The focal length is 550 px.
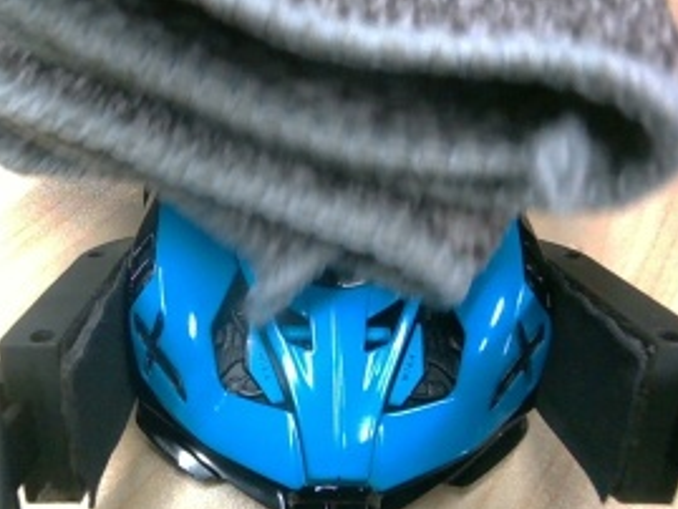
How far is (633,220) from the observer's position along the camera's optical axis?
0.132 m

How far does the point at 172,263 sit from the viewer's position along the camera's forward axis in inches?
3.00

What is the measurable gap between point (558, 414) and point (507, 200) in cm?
3.3

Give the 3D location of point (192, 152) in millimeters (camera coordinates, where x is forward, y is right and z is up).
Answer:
(71, -20, 14)

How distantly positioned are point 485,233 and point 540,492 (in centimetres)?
5.5

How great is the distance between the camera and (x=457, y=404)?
0.076m

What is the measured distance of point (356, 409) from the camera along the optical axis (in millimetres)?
73

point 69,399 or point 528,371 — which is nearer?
point 69,399

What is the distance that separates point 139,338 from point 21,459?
0.072 feet

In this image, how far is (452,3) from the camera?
63 mm

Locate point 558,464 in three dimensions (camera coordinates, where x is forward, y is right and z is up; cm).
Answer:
(10.3, 3.8, -3.7)

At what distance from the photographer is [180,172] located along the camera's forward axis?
0.233 feet

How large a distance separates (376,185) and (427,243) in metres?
0.011

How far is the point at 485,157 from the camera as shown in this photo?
68 millimetres

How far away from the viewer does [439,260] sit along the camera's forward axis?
73 mm

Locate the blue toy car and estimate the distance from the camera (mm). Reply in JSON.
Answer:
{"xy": [331, 379], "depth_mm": 73}

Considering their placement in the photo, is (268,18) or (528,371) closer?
(268,18)
